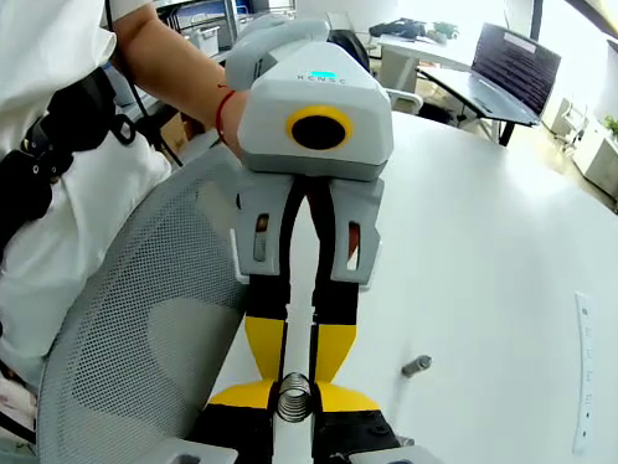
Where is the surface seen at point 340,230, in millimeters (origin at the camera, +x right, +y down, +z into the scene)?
(17, -1, 144)

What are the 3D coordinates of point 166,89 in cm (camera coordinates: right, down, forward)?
(-14.1, -15.1, 21.4)

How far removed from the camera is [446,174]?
1.568ft

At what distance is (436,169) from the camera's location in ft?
1.596

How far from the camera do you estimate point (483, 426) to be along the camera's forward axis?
0.203m

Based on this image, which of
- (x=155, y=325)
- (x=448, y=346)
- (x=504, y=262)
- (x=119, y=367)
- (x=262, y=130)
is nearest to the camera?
(x=262, y=130)

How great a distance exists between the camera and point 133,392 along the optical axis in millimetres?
191

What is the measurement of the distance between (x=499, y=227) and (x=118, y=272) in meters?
0.575

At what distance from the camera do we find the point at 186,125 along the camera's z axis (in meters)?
1.543

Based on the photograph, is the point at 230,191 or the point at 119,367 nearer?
the point at 119,367

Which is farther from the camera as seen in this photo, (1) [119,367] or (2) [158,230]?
(2) [158,230]

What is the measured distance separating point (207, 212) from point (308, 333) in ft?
0.624

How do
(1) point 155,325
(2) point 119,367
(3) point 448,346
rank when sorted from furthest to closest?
1. (3) point 448,346
2. (1) point 155,325
3. (2) point 119,367

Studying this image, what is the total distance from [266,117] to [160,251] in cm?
22.0

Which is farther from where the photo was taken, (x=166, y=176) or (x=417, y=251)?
(x=417, y=251)

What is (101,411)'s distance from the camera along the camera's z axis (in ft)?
0.484

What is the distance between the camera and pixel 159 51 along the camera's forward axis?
19.1cm

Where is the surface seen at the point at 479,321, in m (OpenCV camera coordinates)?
(0.237, 0.115, 0.291)

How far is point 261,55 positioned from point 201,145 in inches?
68.65

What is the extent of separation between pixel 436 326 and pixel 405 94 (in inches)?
50.34

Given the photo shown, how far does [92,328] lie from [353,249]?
0.806 feet

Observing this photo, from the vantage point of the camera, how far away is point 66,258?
137 millimetres

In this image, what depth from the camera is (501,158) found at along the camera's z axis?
0.541 meters
